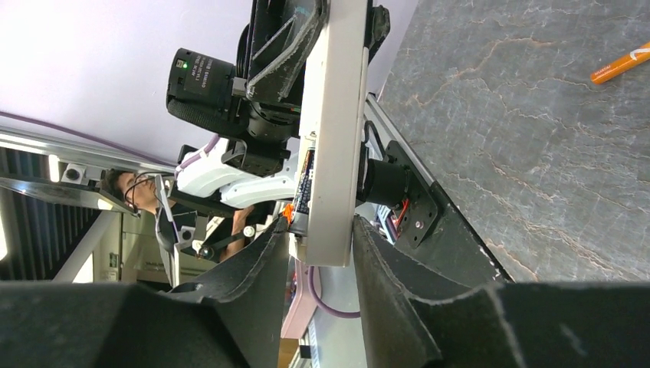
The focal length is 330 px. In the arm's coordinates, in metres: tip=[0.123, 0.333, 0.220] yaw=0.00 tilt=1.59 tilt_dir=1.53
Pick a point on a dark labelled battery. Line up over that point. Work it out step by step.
Dark labelled battery: at (303, 180)
Where the gripper would land: (320, 223)
Gap right in the image ≈ 0.009 m, after correcting for the viewing angle (in raw pixels, the point is left of the landing spot)
Gap up in the image ≈ 0.014 m
Image right, in the arm's axes = (cos(yaw), sin(yaw)) = (cos(0.00), sin(0.00)) = (1.000, 0.000)
Image up, in the arm's axes = (-sin(yaw), cos(yaw)) = (0.000, 1.000)
Move = gap right × image right + gap up × image up = 0.009 × (1.000, 0.000) + 0.014 × (0.000, 1.000) = (0.009, 0.014) m
Goal = tip + move = (0.123, 0.333) + (0.009, 0.014) = (0.132, 0.347) m
Distance to move = √(0.009² + 0.014²) = 0.017 m
Lined up already (within 0.02 m)? 0.017 < 0.02, so yes
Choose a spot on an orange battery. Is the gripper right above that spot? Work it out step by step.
Orange battery: at (621, 63)
Where the gripper would land: (320, 223)
Gap right in the image ≈ 0.083 m
Gap up in the image ≈ 0.132 m
Image right, in the arm's axes = (cos(yaw), sin(yaw)) = (cos(0.00), sin(0.00)) = (1.000, 0.000)
Image up, in the arm's axes = (-sin(yaw), cos(yaw)) = (0.000, 1.000)
Move = gap right × image right + gap up × image up = 0.083 × (1.000, 0.000) + 0.132 × (0.000, 1.000) = (0.083, 0.132) m
Goal = tip + move = (0.123, 0.333) + (0.083, 0.132) = (0.206, 0.465) m
Distance to move = √(0.083² + 0.132²) = 0.156 m
Lined up (within 0.02 m)? 0.156 ≥ 0.02, so no
